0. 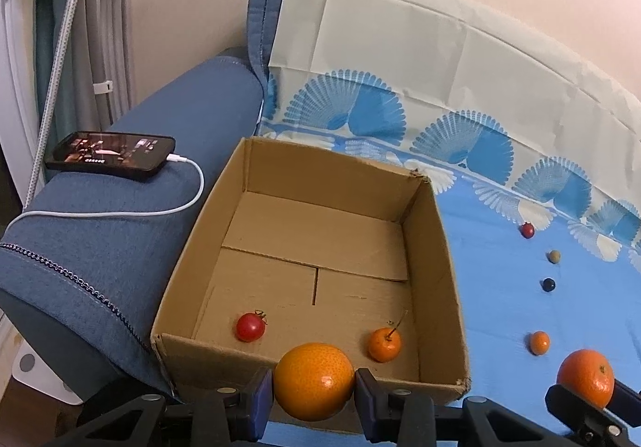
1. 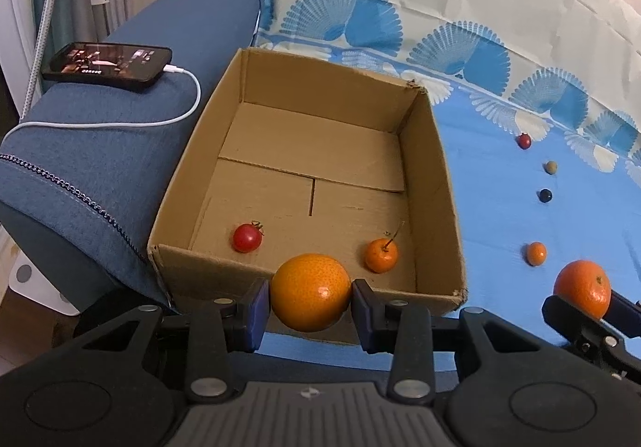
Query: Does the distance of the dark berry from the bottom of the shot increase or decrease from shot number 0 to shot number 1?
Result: increase
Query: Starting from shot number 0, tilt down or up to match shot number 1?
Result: down
